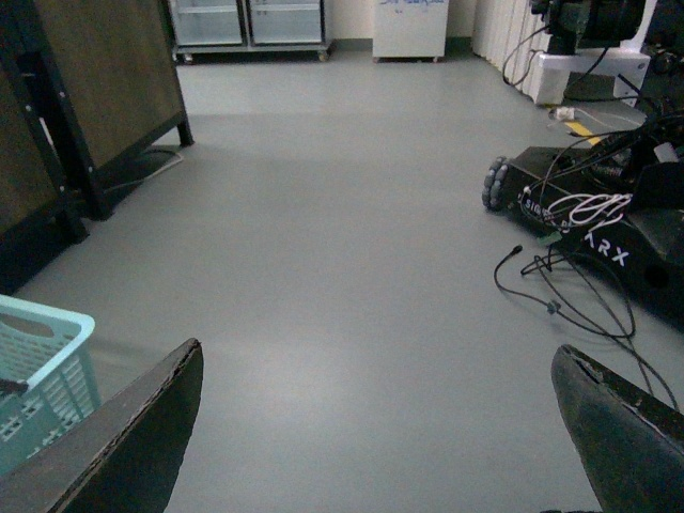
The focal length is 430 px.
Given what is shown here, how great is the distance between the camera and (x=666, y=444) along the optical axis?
0.227 feet

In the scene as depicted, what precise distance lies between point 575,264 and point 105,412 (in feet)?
3.461

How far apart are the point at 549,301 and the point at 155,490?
0.918 metres

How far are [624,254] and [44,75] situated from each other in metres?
1.343

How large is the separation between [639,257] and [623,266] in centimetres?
3.9

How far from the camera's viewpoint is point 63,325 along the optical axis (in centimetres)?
58.1

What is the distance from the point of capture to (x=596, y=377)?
8.5 cm

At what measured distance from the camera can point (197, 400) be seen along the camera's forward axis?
0.095 meters

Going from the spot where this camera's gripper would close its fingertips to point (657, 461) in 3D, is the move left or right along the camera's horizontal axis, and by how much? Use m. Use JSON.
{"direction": "right", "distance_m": 0.045}

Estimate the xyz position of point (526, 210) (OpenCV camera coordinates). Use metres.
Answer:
(0.454, -0.128, 1.046)

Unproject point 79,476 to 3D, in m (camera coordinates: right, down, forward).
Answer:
(-0.038, 0.031, 0.061)

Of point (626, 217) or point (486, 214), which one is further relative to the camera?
point (486, 214)

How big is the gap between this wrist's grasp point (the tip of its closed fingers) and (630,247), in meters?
0.903

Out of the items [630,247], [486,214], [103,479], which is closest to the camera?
[103,479]

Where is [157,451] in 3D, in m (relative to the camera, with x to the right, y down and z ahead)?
(-0.034, 0.035, 0.078)

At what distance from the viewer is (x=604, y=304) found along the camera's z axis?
2.820 feet

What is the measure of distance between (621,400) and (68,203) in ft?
4.221

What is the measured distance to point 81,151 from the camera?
1.112 meters

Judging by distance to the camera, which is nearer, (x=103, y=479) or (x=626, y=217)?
(x=103, y=479)

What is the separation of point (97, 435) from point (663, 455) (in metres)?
0.092

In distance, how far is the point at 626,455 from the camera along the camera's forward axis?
77 mm

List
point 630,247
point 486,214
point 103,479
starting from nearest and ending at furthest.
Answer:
point 103,479, point 630,247, point 486,214

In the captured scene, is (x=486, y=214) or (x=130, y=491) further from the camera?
(x=486, y=214)

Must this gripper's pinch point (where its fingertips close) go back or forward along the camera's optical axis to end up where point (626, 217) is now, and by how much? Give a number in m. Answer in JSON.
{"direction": "forward", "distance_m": 0.725}

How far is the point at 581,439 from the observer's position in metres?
0.089

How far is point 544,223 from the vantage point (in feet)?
3.345

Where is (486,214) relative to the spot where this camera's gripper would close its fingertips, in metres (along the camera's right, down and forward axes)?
(0.396, -0.155, 1.089)
